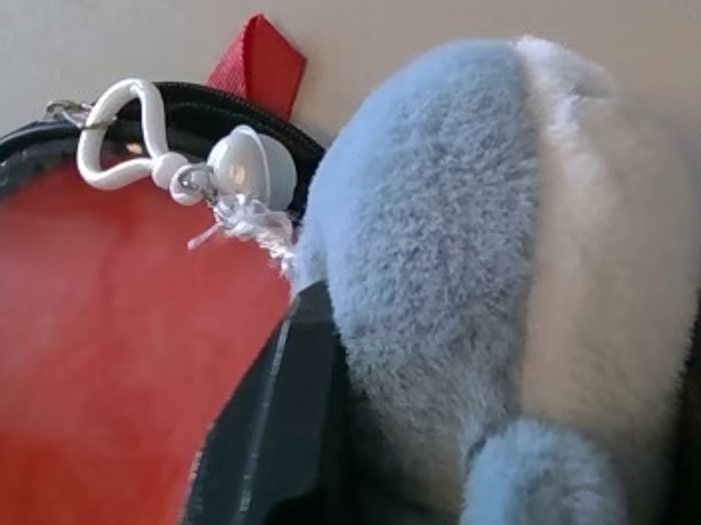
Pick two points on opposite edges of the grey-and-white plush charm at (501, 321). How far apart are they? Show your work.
True span ≈ 4.5 cm
Edges: (331, 293), (687, 352)
Span in pixels = √((687 − 331)² + (352 − 293)²) = 361 px
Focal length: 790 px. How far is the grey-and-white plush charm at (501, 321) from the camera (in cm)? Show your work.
Depth = focal length × true span / span in pixels = 790 × 4.5 / 361 = 9.8 cm
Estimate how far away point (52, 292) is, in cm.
20.4
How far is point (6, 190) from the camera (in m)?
0.222
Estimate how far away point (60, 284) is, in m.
0.204
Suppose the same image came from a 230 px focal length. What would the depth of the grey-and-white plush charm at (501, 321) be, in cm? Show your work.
Depth = focal length × true span / span in pixels = 230 × 4.5 / 361 = 2.9 cm
